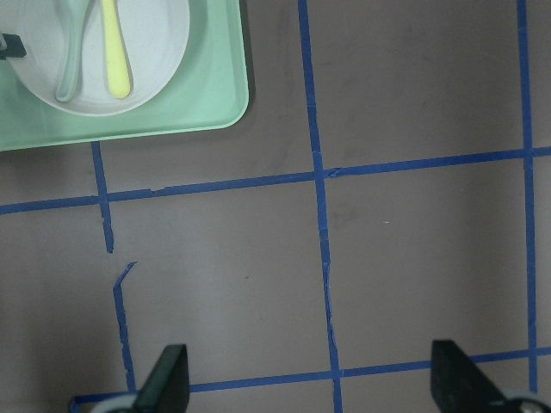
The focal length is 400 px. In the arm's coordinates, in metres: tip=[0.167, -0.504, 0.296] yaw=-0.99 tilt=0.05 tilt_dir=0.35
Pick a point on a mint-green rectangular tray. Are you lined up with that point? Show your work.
Mint-green rectangular tray: pixel (205, 96)
Where the gripper would land: (287, 245)
Offset right in the image ≈ -0.086 m
Offset up in the image ≈ 0.168 m
Image right, in the arm's axes = (cos(yaw), sin(yaw)) = (cos(-0.99), sin(-0.99)) = (0.549, -0.836)
Image up, in the arm's axes = (-sin(yaw), cos(yaw)) = (0.836, 0.549)
Move = offset right × image right + offset up × image up = -0.086 × (0.549, -0.836) + 0.168 × (0.836, 0.549) = (0.093, 0.164) m
Goal = tip + move = (0.167, -0.504) + (0.093, 0.164) = (0.260, -0.340) m
Length of the move = √(0.093² + 0.164²) = 0.189 m
Lined up (within 0.02 m)? 0.189 ≥ 0.02, so no
